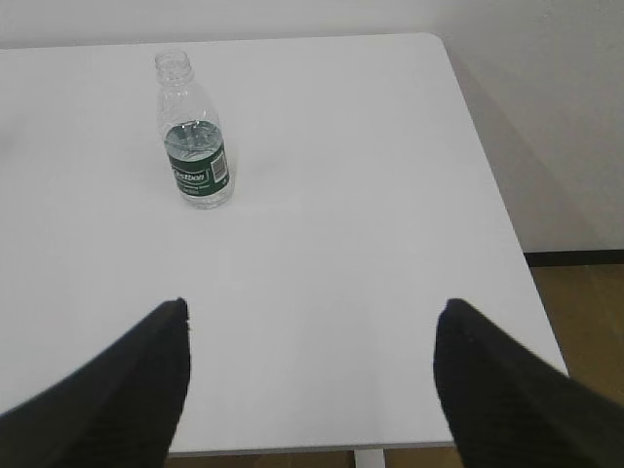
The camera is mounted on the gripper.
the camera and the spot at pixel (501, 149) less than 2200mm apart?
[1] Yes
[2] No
1
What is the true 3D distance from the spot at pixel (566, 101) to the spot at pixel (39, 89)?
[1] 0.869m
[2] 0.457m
1
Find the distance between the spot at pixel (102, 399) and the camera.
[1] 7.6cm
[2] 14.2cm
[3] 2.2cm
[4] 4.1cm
1
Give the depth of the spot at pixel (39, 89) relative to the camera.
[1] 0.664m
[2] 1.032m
1
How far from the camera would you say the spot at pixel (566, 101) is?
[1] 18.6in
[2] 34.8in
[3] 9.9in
2
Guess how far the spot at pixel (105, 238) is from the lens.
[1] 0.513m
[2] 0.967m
1
